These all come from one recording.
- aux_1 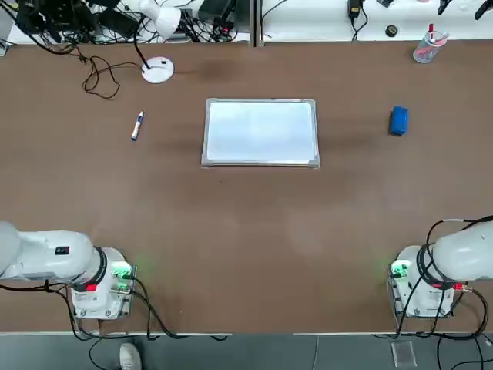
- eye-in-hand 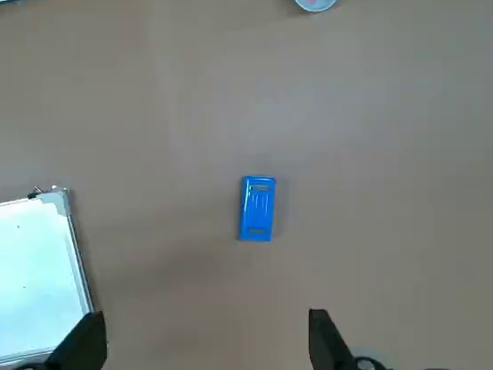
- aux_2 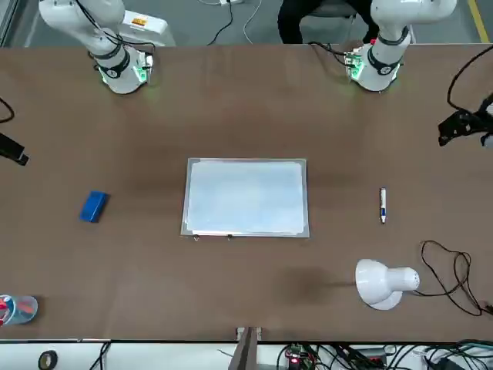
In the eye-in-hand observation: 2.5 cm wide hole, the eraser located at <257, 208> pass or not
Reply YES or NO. NO
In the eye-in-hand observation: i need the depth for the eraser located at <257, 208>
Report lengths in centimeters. 56.8
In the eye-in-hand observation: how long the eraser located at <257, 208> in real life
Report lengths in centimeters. 10.8
